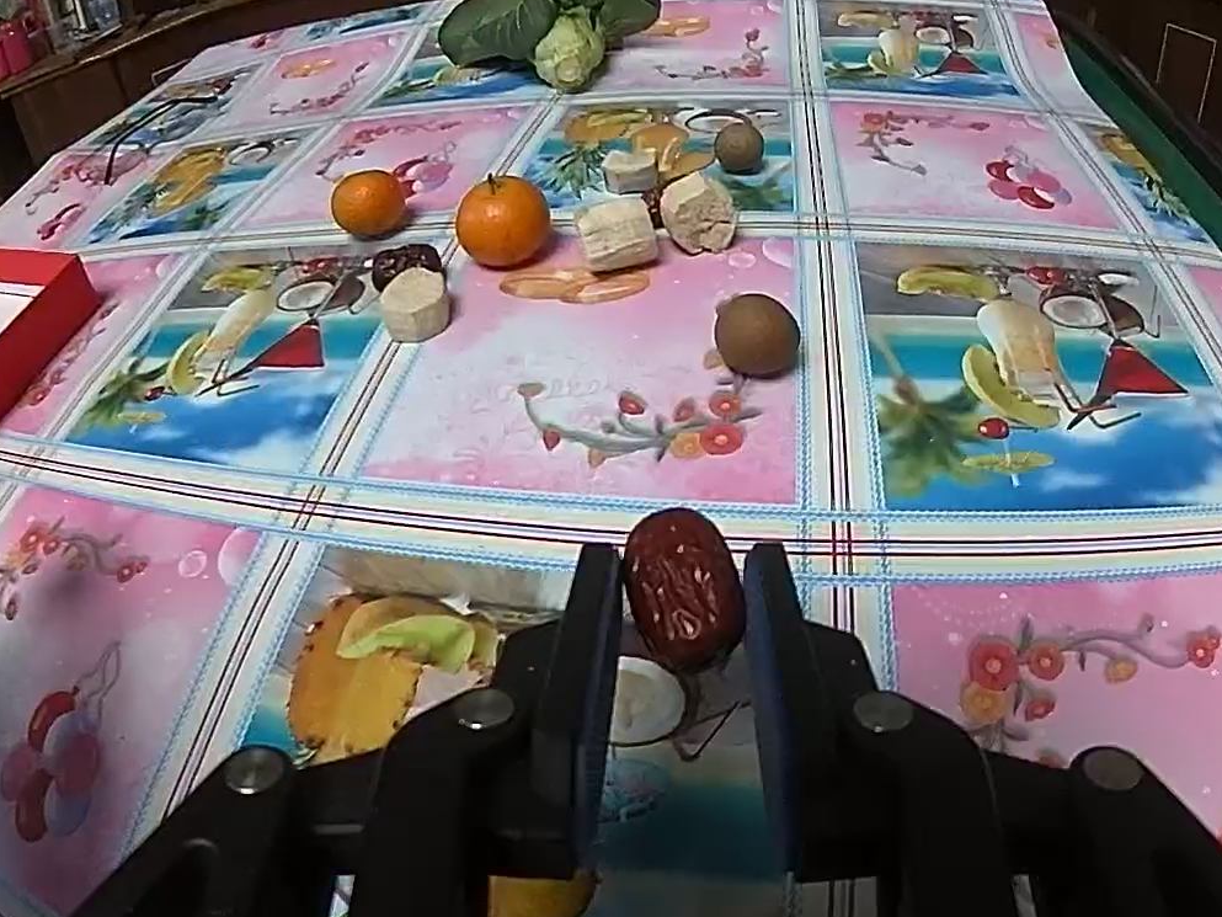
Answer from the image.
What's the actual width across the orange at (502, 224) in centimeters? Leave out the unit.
3.5
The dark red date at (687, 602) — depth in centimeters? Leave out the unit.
11.1
